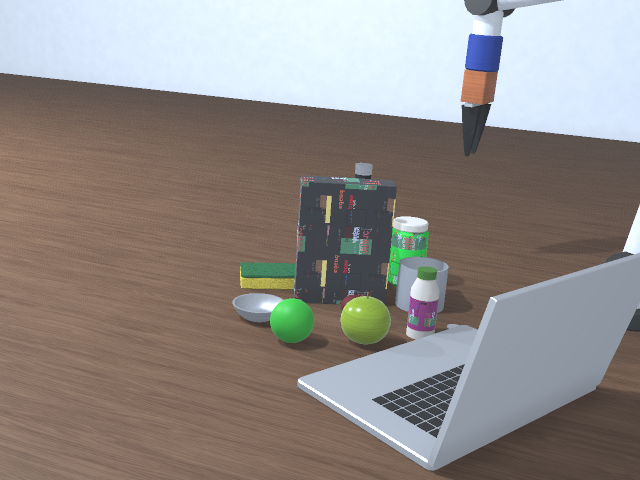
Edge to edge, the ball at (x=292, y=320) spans 0.064 m.
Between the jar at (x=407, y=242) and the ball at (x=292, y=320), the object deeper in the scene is the jar.
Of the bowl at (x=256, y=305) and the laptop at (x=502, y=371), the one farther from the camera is the bowl.
